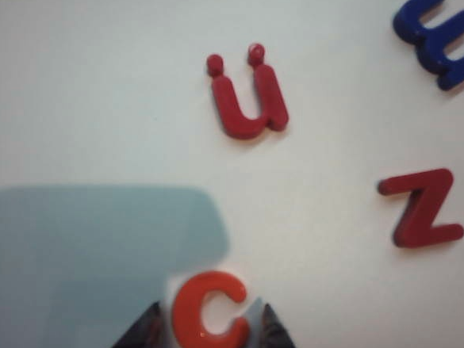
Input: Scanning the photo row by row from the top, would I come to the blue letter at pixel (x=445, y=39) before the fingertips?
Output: Yes.
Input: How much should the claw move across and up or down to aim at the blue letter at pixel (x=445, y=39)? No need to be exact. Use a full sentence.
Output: For a straight-on approach to the blue letter at pixel (x=445, y=39), shift the end effector 8 cm right and 6 cm up.
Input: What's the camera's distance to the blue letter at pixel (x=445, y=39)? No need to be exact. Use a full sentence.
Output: The z-distance from the camera to the blue letter at pixel (x=445, y=39) is 12 cm.
